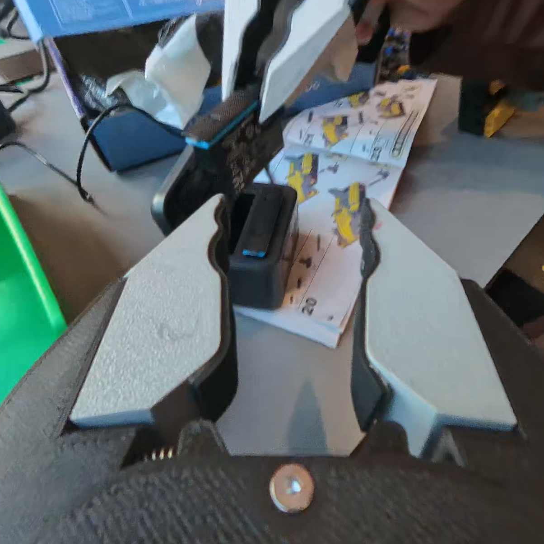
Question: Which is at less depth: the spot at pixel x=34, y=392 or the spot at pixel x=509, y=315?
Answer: the spot at pixel x=34, y=392

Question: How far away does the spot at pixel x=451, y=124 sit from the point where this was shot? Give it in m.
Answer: 0.360 meters

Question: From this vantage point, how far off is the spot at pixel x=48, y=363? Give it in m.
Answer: 0.076 meters

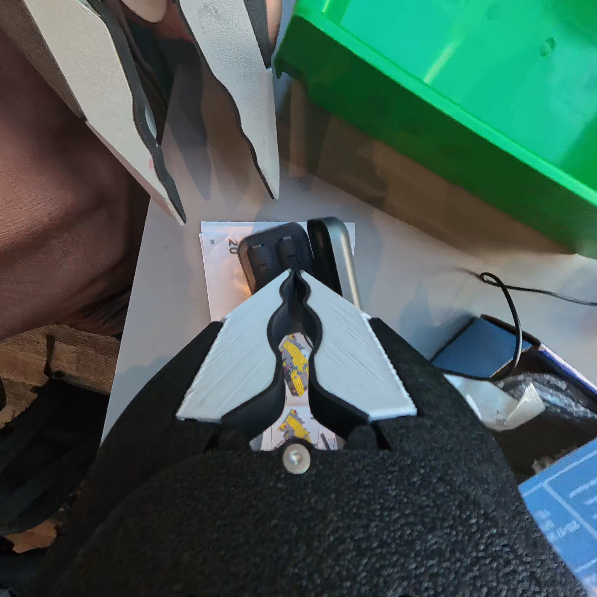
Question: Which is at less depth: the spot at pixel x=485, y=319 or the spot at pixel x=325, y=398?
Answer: the spot at pixel x=325, y=398

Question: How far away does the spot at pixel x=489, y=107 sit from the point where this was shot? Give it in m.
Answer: 0.180 meters

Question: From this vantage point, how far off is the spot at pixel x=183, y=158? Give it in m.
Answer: 0.191 meters

